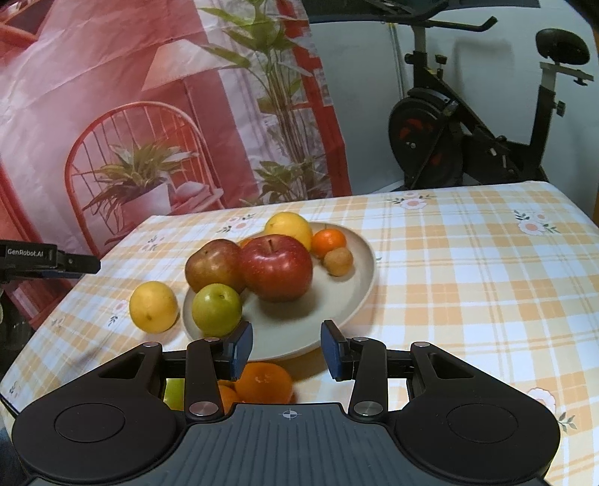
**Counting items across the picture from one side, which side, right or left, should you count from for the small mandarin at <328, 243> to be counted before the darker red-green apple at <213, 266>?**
right

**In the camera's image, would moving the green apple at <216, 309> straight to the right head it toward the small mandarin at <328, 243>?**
yes

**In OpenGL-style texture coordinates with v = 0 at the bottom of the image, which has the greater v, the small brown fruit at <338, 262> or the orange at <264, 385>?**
the small brown fruit

